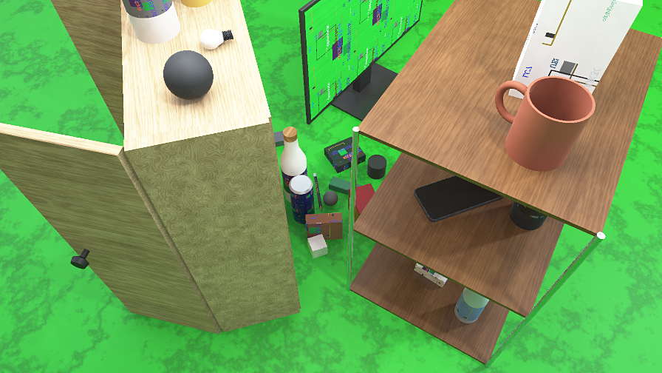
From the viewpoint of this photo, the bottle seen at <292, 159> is 107.7cm away.
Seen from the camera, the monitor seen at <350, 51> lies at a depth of 122.4cm.
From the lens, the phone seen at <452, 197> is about 88.5cm away.
